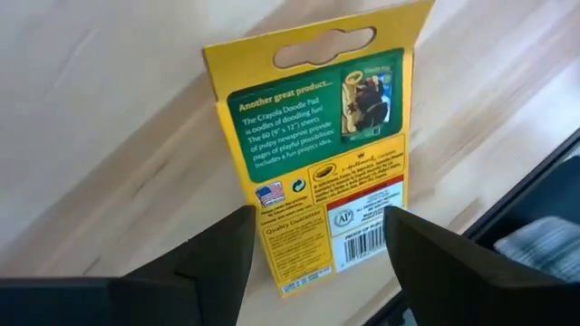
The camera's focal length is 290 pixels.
Q1. What is the distance between the black frame rail at (517, 193) and the yellow-and-green printed box at (312, 155), measured point to point?
A) 181mm
B) 690mm
C) 353mm
D) 1347mm
A1. A

Q2. closest to cam between the black frame rail at (517, 193) and the spot at pixel (233, 215)?
A) the spot at pixel (233, 215)
B) the black frame rail at (517, 193)
A2. A

Q3. Give an estimate of the distance between the spot at pixel (222, 270) and the spot at pixel (233, 215).
A) 12mm
B) 25mm
C) 6mm
A3. B

Q4. Please tell me whether the spot at pixel (195, 33) or the yellow-and-green printed box at (312, 155) is farther from the camera.
A) the yellow-and-green printed box at (312, 155)
B) the spot at pixel (195, 33)
A4. A

Q5. Which is nearer to the camera, would you say: the spot at pixel (454, 38) or the spot at pixel (337, 40)?
A) the spot at pixel (337, 40)
B) the spot at pixel (454, 38)
A5. A

Q6. Find the distance between the spot at pixel (54, 216) and the camera.
A) 90mm
B) 195mm
A6. A

Q7. How far is the spot at pixel (297, 256) from me, looking through this camera?
A) 234mm
B) 71mm
C) 129mm
A7. C

Q8. What's the camera's distance to the spot at pixel (222, 270)?
A) 38mm
B) 73mm
C) 19mm
A8. B

